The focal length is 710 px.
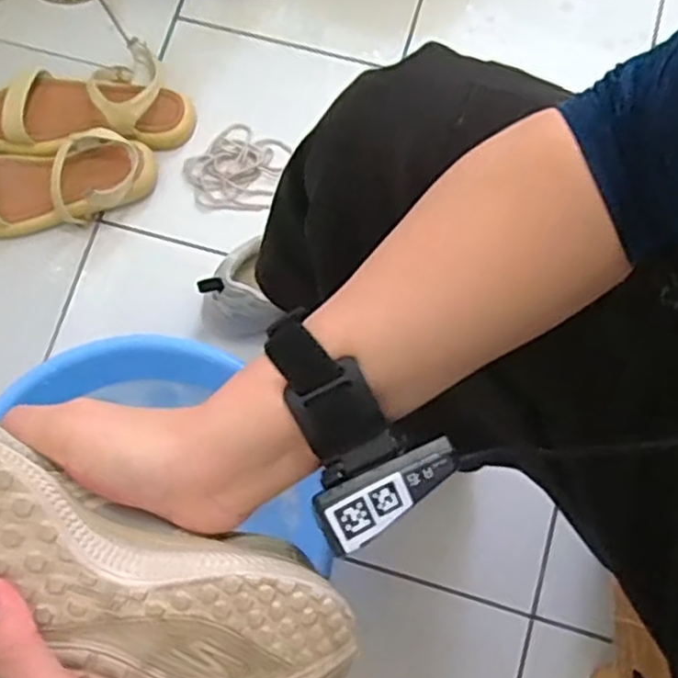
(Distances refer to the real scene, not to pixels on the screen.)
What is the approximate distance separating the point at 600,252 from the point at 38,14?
921 mm

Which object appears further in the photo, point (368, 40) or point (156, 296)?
point (368, 40)

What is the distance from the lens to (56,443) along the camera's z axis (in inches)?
11.65

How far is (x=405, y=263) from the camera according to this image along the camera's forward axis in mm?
306

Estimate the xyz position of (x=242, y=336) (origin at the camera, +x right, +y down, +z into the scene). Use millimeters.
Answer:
(-112, -2, 824)

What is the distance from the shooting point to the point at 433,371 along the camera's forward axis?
0.32m

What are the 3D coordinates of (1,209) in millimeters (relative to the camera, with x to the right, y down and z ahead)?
(-405, -156, 834)

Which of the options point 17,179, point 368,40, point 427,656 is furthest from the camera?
point 368,40

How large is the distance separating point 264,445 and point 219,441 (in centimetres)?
2.0

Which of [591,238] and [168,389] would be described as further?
[168,389]

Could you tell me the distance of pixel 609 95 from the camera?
30.0cm

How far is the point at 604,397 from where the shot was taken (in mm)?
390

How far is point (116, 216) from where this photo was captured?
34.01 inches

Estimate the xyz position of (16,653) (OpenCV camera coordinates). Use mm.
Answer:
(-126, 123, 265)

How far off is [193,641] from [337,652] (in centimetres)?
6.8

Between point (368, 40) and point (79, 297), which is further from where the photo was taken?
point (368, 40)

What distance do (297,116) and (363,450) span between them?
0.67 m

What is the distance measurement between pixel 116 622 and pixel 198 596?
0.119 ft

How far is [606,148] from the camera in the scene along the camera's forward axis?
302 mm

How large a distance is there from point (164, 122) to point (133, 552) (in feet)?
2.31

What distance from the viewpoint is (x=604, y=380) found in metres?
0.39

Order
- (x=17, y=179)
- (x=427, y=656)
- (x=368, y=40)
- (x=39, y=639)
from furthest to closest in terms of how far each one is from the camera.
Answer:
(x=368, y=40)
(x=17, y=179)
(x=427, y=656)
(x=39, y=639)

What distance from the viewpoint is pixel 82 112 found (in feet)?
2.87
